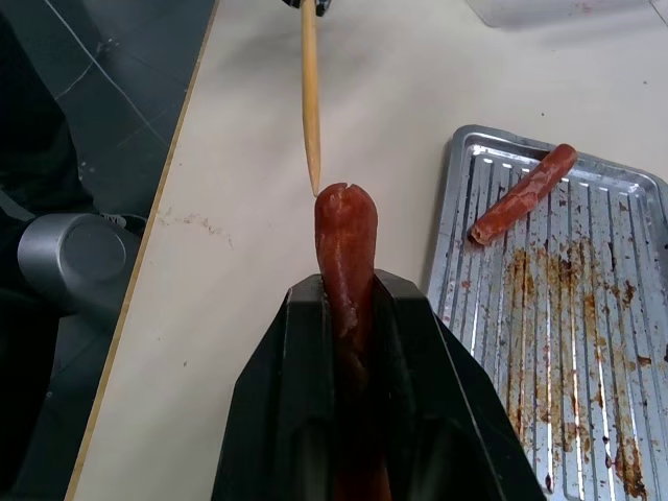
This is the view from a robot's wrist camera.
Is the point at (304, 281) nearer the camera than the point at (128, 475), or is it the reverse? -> point at (304, 281)
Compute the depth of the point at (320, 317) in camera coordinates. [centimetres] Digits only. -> 7.1
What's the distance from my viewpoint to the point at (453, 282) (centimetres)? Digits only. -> 21.3
